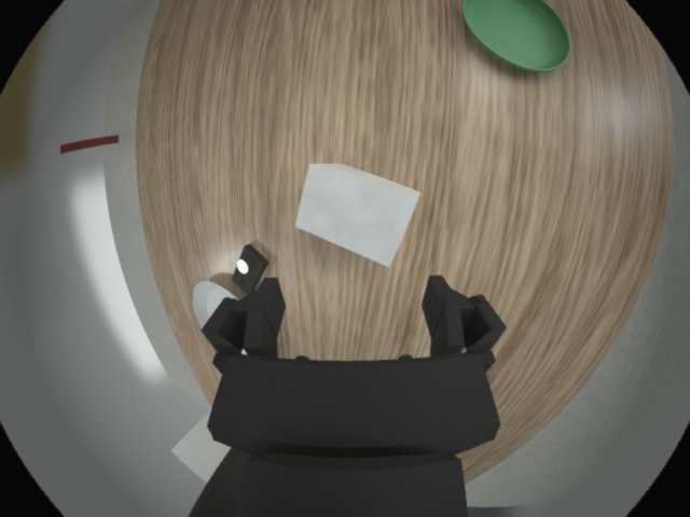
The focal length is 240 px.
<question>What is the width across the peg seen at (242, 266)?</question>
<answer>0.019 m</answer>
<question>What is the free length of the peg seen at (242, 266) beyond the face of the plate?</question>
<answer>0.008 m</answer>
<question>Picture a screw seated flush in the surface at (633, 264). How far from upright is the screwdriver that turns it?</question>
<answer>0 degrees</answer>
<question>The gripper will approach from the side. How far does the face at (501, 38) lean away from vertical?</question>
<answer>90 degrees</answer>
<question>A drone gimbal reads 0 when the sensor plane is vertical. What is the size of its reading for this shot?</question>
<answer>60 degrees</answer>
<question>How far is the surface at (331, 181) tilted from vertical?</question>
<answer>90 degrees</answer>
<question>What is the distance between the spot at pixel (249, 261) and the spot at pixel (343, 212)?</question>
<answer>0.185 m</answer>
